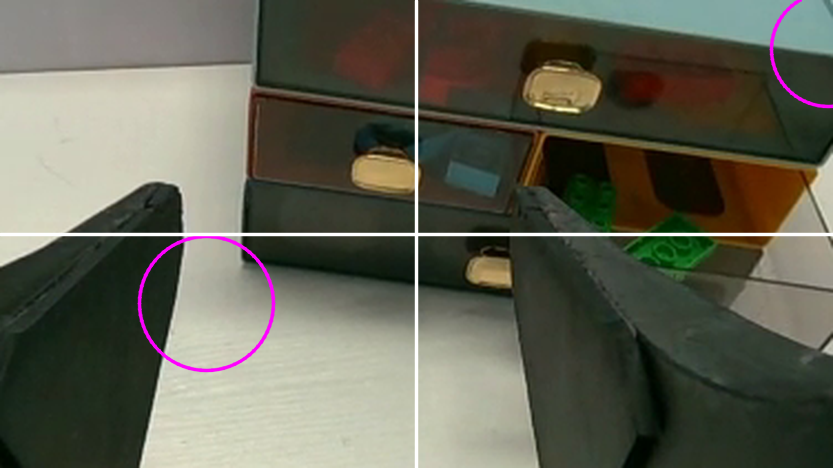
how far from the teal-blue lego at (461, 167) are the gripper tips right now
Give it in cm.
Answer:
37 cm.
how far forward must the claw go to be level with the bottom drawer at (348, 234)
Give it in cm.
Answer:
21 cm.
